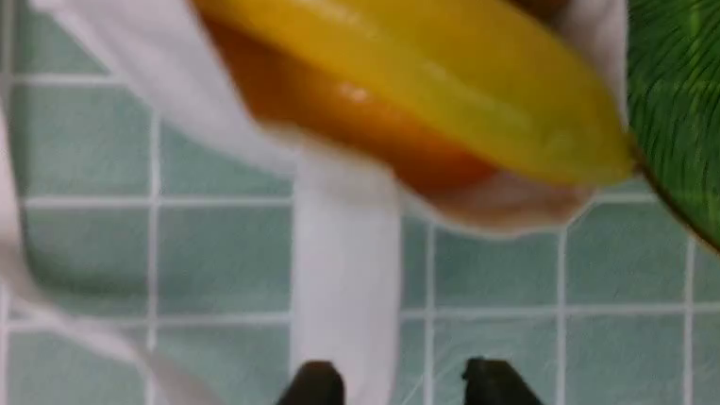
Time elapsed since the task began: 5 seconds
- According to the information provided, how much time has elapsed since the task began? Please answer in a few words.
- 5 seconds
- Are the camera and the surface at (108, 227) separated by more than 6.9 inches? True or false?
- True
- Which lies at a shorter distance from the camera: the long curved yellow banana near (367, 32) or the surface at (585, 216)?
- The long curved yellow banana near (367, 32) sits closer.
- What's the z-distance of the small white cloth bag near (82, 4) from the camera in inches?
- Its depth is about 9.2 inches.
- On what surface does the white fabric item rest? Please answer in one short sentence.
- The white fabric item rests on a green tiled surface.
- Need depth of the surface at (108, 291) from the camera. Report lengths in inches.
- Somewhere near 11.3 inches.
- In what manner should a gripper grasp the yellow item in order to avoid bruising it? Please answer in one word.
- Gently
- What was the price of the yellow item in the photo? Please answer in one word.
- Unknown
